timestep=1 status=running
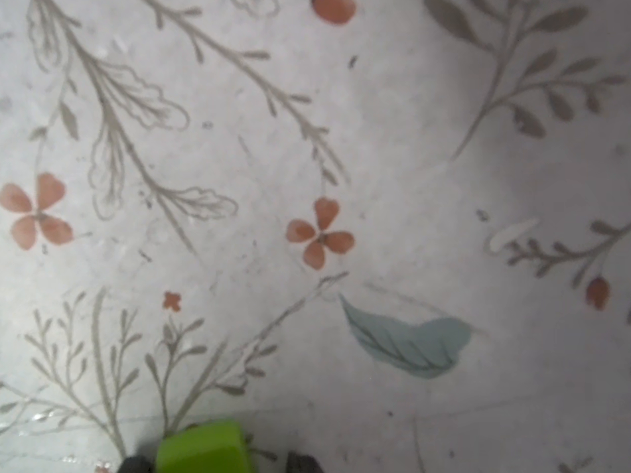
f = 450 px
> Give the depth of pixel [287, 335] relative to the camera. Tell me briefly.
9.3 cm from the camera.
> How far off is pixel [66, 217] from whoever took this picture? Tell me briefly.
It's about 7.7 cm away.
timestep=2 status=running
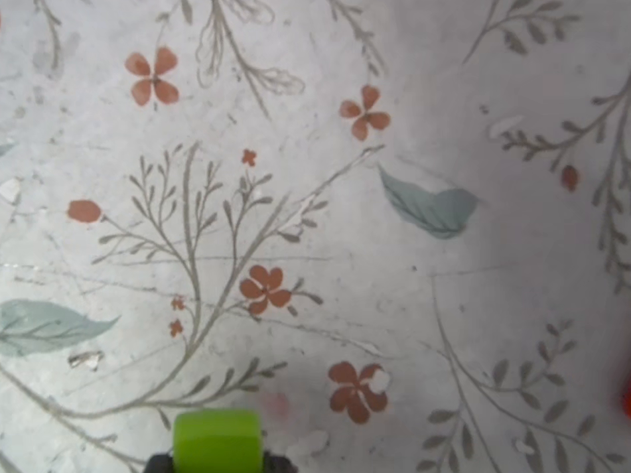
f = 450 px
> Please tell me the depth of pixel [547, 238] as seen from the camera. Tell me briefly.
Approximately 13.7 cm.
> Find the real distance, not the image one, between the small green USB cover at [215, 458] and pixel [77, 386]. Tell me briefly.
Straight line: 4.6 cm.
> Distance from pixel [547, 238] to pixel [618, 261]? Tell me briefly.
I'd say 2.1 cm.
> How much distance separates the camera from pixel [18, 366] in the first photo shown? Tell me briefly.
Around 8.1 cm.
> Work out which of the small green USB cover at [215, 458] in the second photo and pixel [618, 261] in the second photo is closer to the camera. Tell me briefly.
The nearer one is the small green USB cover at [215, 458] in the second photo.
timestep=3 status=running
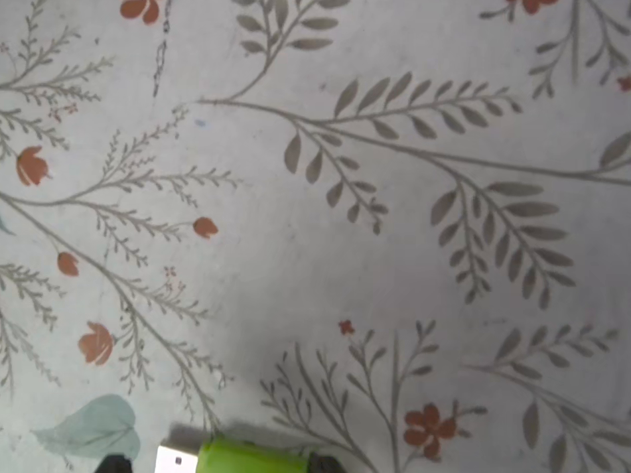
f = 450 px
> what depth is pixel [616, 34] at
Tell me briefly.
Maybe 13.6 cm.
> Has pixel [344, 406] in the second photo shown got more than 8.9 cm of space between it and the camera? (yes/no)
Yes.
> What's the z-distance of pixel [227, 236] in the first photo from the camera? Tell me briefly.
I'd estimate 8.6 cm.
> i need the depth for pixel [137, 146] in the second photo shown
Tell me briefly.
Estimated at 10.6 cm.
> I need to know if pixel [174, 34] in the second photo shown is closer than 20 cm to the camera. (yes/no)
Yes.
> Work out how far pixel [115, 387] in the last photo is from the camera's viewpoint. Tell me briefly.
Close to 12.6 cm.
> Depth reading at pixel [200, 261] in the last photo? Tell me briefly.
I'd say 12.8 cm.
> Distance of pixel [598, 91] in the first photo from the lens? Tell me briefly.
I'd say 9.6 cm.
